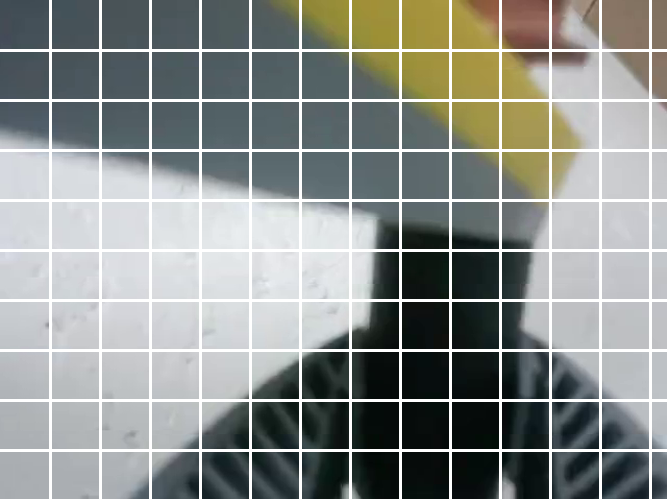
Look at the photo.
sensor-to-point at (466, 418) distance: 75 mm
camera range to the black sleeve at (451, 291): 73 mm
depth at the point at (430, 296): 74 mm
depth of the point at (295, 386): 76 mm
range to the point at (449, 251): 74 mm
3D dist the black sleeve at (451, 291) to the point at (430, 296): 3 mm
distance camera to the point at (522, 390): 79 mm
